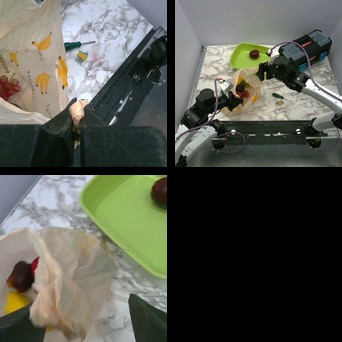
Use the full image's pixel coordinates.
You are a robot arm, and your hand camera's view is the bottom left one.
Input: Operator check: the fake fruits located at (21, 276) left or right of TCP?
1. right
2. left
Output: 2
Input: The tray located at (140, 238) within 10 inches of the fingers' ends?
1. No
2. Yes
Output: 1
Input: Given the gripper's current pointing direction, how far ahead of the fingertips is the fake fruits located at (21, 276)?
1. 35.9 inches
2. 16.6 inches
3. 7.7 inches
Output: 3
